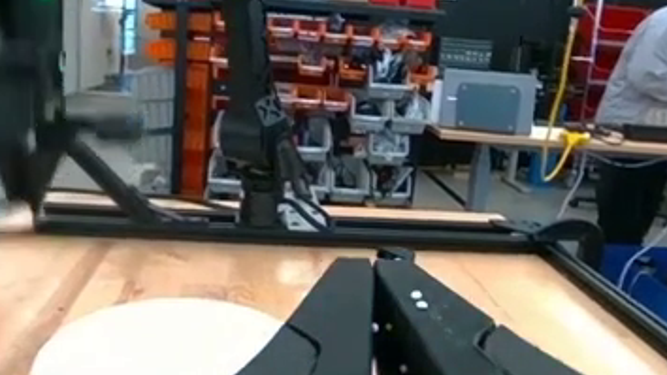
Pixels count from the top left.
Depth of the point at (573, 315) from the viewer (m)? ~0.625 m
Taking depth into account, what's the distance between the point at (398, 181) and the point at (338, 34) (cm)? ~61.1 cm
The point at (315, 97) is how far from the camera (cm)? ~228.0 cm
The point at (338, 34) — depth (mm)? ~2223 mm
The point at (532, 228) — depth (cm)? ~81.7 cm
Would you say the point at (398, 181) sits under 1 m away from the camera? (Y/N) N
